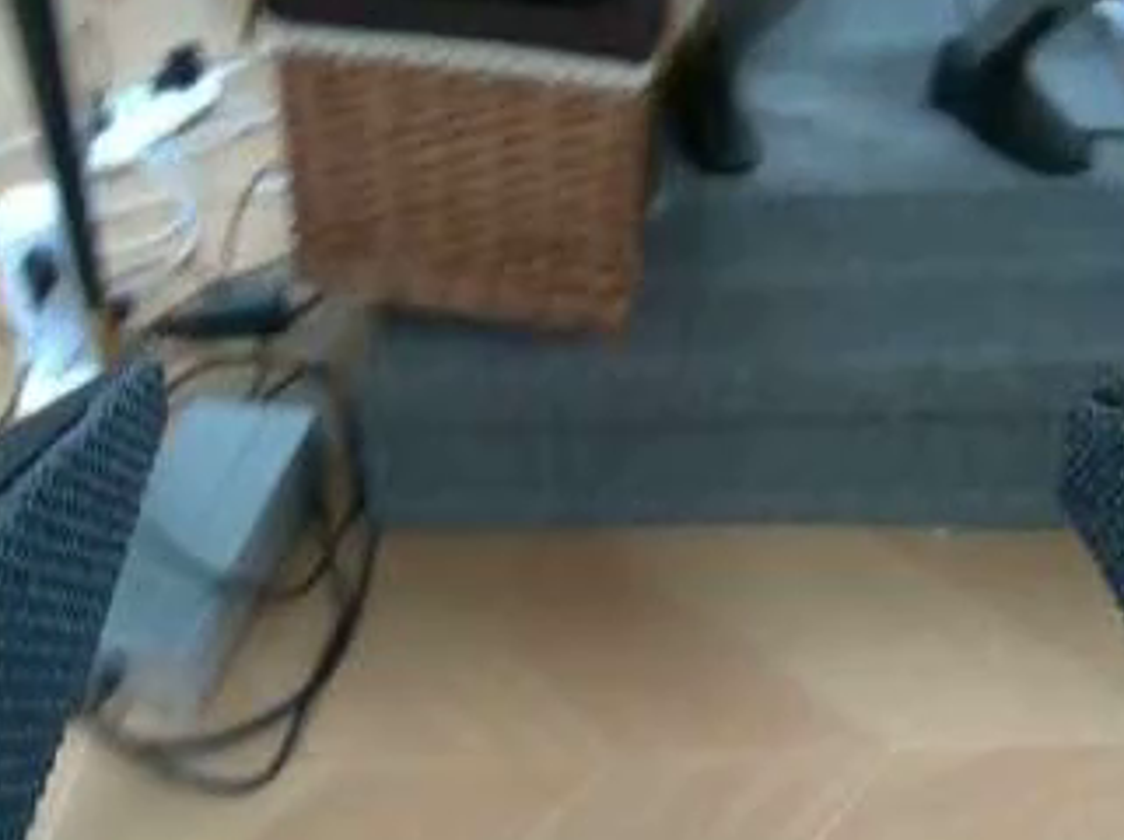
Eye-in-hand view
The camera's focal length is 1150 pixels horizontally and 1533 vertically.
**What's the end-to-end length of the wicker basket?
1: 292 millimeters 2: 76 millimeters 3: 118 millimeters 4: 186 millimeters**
1

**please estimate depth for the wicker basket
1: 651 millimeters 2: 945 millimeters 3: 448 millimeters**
2

